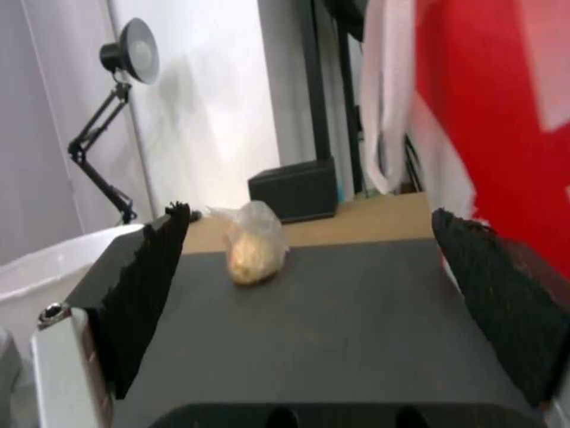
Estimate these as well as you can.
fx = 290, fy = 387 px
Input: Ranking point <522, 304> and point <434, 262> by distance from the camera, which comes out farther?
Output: Point <434, 262>
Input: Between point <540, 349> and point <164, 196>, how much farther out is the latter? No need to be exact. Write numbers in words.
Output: Ninety-eight centimetres
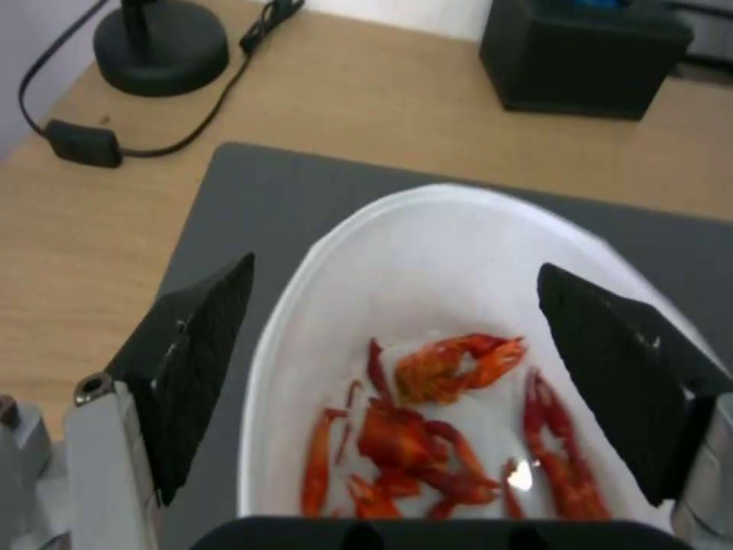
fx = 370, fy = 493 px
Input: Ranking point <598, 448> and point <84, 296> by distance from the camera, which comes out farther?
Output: Point <84, 296>
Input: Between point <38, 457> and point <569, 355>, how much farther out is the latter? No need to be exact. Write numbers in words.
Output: Four centimetres
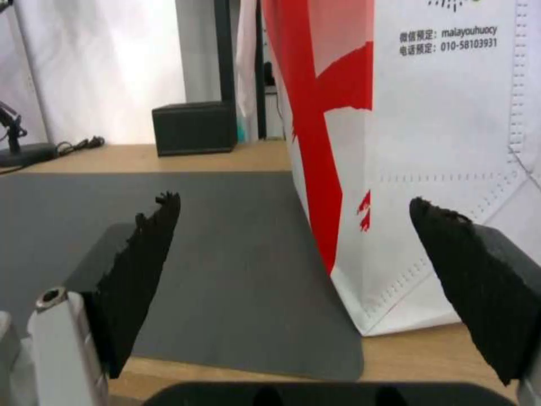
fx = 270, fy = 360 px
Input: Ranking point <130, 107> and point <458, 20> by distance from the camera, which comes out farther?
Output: Point <130, 107>
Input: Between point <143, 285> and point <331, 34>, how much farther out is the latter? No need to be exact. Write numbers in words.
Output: Nine centimetres
